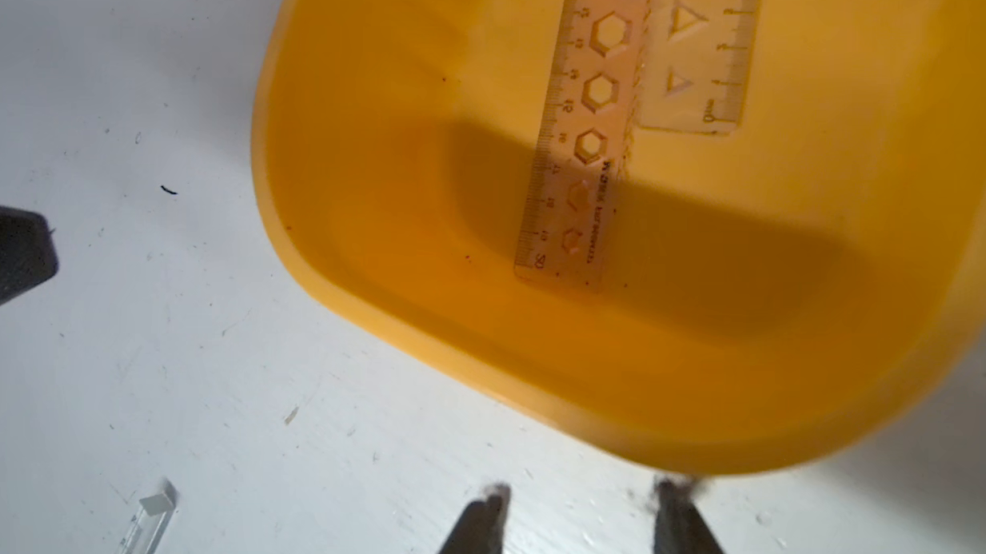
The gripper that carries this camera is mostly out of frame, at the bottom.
What translation, sideways and vertical only, points the jaws at the triangle at column 684, row 19?
A: left 34 mm, down 66 mm
B: right 34 mm, down 66 mm
C: left 34 mm, up 66 mm
D: right 34 mm, up 66 mm
D
how much further does the gripper need to advance to be level with the triangle at column 684, row 19
A: 110 mm
B: 271 mm
C: 173 mm
A
